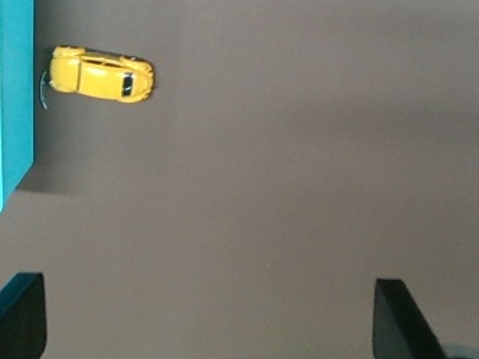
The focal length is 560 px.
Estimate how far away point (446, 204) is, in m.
0.630
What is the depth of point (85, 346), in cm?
69.6
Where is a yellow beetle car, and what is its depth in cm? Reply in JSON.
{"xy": [85, 71], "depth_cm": 56.7}
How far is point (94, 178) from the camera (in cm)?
63.6
